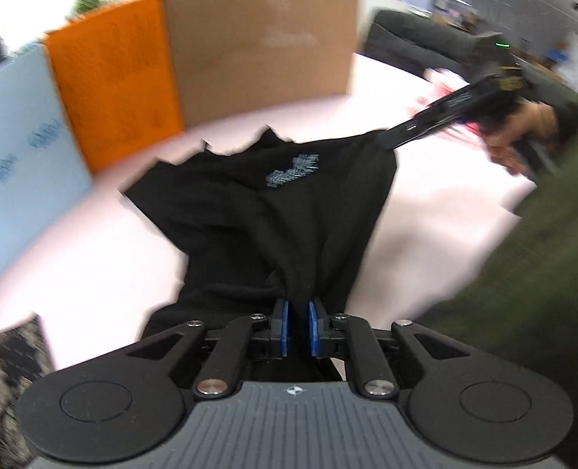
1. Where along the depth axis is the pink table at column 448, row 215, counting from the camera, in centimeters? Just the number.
35.5
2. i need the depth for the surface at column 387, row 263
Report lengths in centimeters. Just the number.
30.3
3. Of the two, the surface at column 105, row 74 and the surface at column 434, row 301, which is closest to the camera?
surface at column 434, row 301
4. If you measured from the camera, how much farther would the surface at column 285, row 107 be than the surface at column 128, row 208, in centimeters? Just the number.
19.9
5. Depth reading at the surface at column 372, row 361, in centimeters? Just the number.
7.2
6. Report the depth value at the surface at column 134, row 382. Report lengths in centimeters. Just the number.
5.9
